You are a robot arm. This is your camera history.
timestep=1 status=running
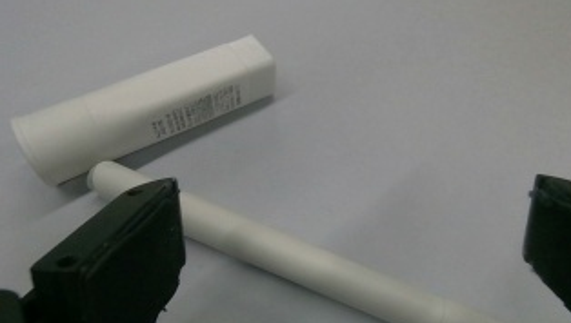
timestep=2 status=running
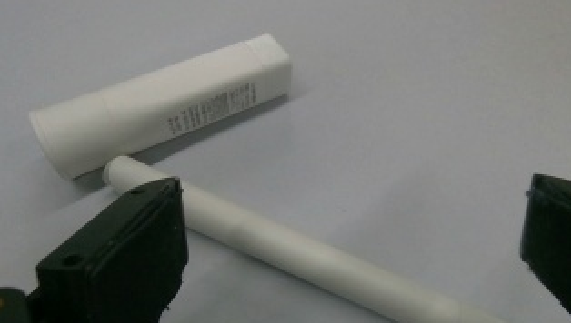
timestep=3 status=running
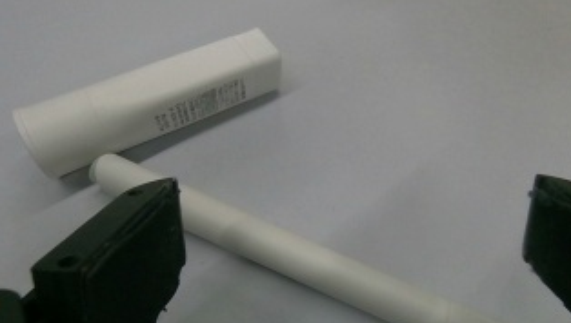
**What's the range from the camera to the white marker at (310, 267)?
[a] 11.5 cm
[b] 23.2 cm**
a

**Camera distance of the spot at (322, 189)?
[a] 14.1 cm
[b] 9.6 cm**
a

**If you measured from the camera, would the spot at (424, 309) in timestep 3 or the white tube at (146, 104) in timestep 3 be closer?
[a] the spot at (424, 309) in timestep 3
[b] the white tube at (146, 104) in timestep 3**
a

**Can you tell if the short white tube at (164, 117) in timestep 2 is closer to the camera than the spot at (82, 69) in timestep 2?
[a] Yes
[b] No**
a

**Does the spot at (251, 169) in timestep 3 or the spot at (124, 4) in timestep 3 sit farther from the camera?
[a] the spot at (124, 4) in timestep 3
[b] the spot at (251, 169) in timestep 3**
a

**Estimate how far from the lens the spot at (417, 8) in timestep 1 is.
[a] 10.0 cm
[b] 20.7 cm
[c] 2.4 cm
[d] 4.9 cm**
b

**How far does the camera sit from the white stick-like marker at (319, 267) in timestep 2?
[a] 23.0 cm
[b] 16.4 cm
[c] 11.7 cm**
c

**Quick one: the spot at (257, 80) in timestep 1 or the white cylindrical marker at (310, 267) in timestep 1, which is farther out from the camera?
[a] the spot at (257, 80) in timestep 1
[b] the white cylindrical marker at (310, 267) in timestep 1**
a

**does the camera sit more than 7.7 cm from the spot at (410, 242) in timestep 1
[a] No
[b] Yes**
b

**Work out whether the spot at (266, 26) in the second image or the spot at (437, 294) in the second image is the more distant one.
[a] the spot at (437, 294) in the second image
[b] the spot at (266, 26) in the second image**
b

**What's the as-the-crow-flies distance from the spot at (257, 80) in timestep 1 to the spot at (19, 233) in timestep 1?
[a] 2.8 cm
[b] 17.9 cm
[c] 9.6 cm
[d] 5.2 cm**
c

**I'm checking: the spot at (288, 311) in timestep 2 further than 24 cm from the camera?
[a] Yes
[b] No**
b

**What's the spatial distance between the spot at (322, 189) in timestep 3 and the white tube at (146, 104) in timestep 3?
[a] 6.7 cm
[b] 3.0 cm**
a

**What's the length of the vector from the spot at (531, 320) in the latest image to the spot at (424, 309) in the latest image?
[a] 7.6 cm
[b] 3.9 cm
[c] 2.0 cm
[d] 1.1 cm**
b

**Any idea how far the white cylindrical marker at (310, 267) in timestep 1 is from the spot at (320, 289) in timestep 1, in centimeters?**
0.7 cm

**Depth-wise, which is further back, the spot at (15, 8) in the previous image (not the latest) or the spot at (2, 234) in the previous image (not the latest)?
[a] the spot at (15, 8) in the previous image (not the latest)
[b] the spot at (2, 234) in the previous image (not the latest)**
a

